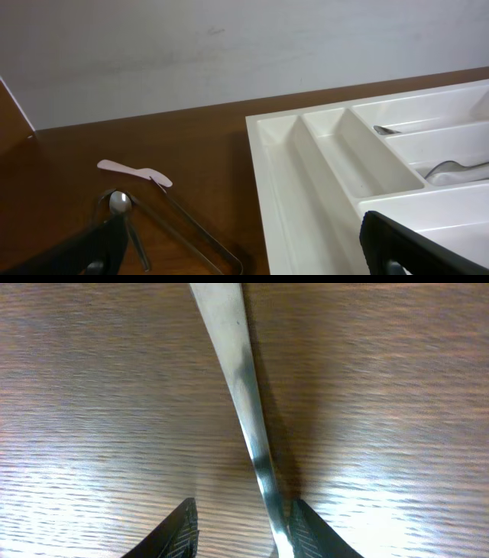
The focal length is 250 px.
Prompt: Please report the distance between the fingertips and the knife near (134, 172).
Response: 381mm

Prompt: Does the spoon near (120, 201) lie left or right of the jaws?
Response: left

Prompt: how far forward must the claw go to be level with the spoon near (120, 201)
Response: 197mm

